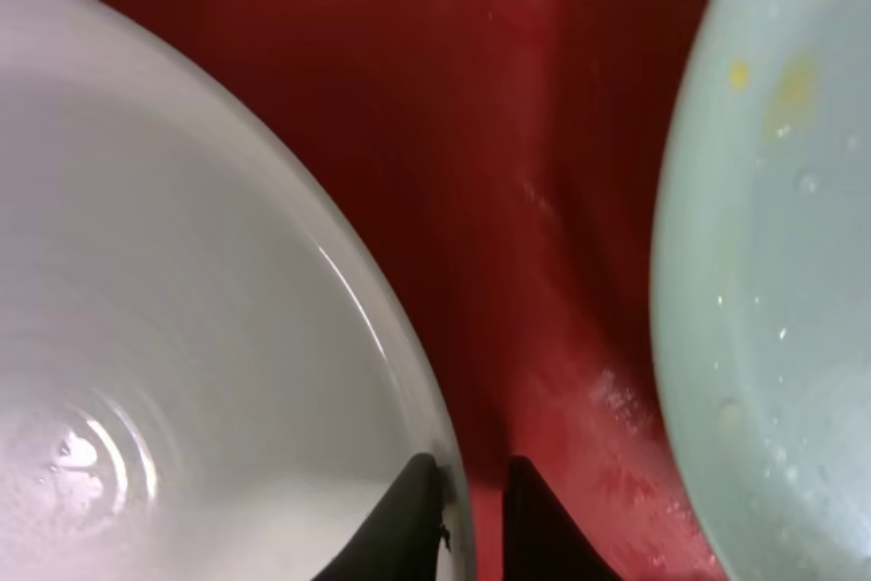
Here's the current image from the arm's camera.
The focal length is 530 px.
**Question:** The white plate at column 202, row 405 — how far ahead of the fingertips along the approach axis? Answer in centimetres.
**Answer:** 1.4 cm

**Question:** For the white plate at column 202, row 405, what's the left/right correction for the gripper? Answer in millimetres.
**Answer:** 54 mm left

